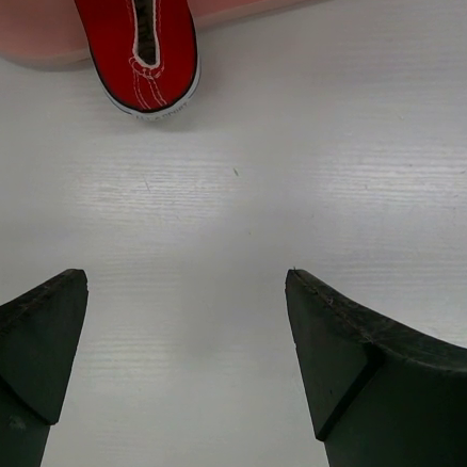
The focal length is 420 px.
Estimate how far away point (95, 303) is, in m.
0.31
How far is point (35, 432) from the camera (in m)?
0.10
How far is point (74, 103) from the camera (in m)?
0.30
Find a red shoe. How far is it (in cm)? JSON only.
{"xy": [135, 16], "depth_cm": 21.4}
